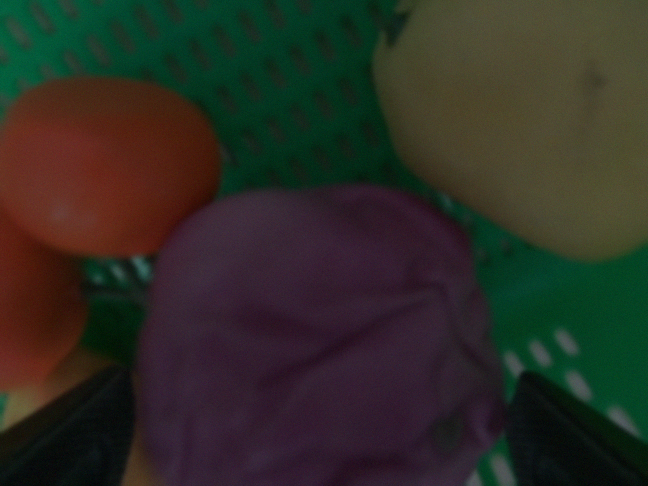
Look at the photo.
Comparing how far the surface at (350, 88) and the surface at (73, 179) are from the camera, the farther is the surface at (350, 88).
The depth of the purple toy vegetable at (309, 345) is 0.083m.
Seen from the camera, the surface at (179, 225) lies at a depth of 0.100m.
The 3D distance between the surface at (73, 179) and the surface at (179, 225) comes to 0.021m.
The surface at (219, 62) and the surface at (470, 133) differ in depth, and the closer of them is the surface at (470, 133).
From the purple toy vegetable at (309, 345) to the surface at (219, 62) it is 0.069m.
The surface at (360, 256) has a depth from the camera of 0.087m.
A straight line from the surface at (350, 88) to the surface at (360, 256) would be 0.049m long.
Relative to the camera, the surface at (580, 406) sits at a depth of 0.080m.
